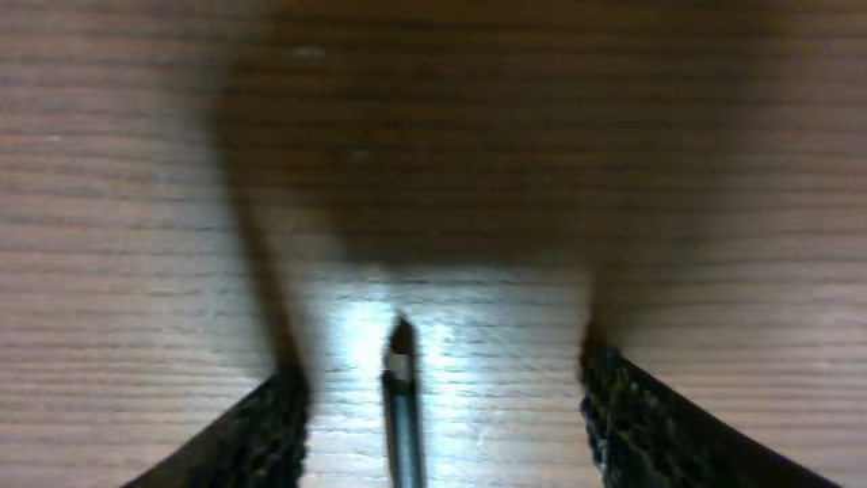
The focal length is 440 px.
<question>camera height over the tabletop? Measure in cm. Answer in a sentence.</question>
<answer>The camera is 7.3cm above the tabletop.</answer>
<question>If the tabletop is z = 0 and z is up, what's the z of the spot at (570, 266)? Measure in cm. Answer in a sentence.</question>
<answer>Measured up from the tabletop, the spot at (570, 266) is at 0.0cm.</answer>
